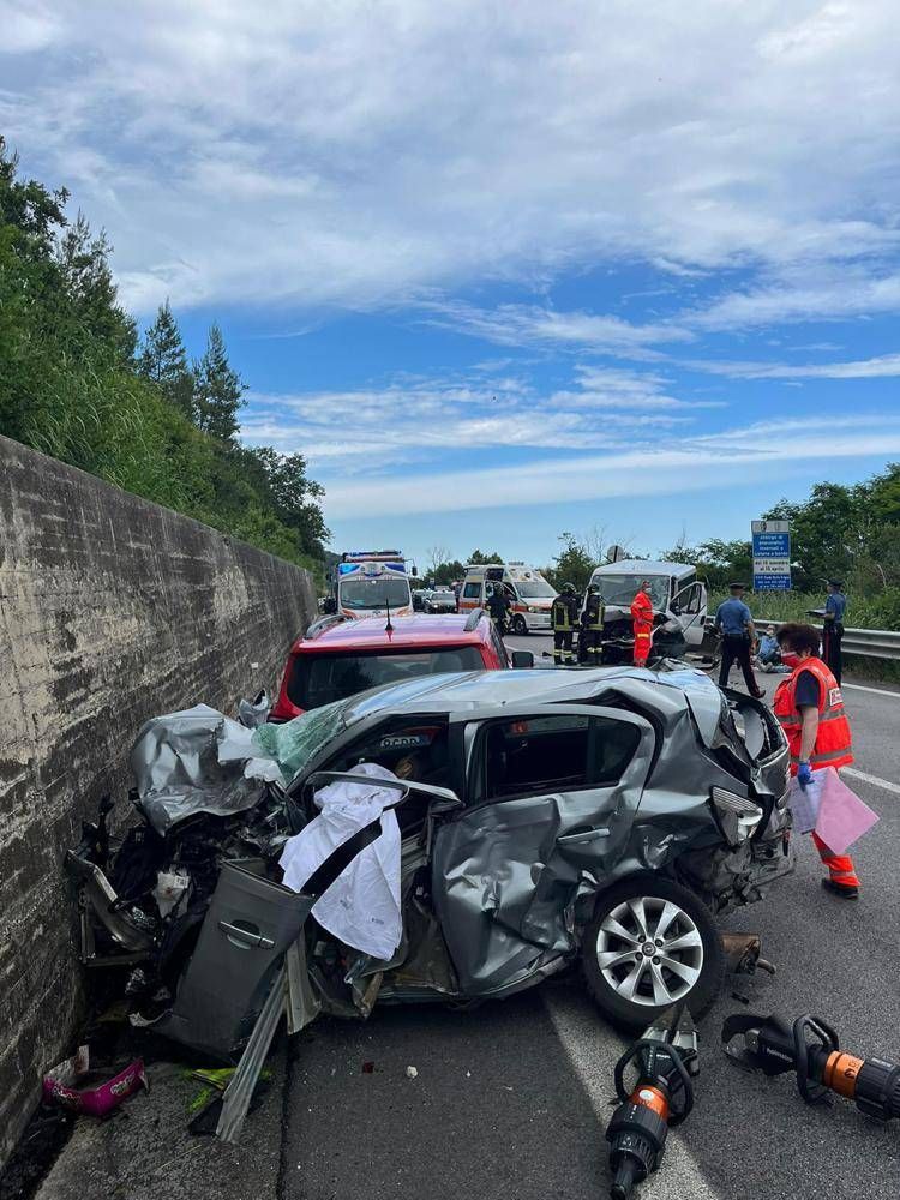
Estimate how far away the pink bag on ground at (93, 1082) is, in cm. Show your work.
Endpoints: (42, 1083), (146, 1083)
True span ≈ 39.8 cm
Span in the image = 146 - 42 = 104 px
Focal length ≈ 950 px
Depth = focal length * true span / span in the image = 950 * 39.8 / 104 = 363.6 cm
